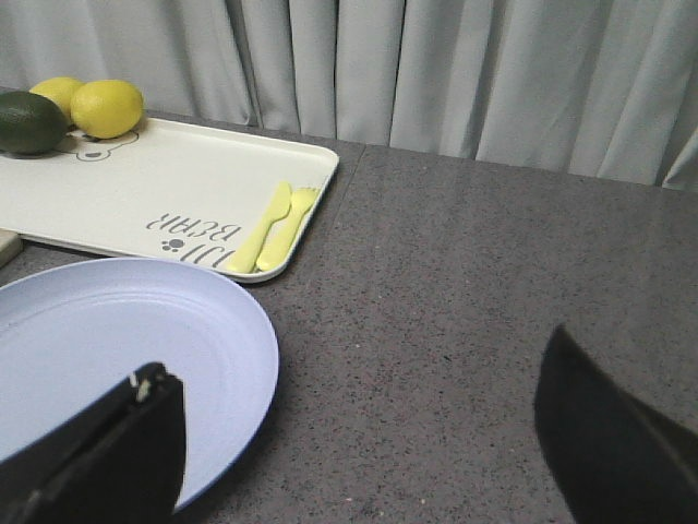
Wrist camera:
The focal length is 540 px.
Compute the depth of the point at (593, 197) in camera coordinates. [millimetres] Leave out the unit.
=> 627
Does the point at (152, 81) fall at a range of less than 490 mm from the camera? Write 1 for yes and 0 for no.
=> 0
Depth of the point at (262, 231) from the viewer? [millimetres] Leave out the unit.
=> 507
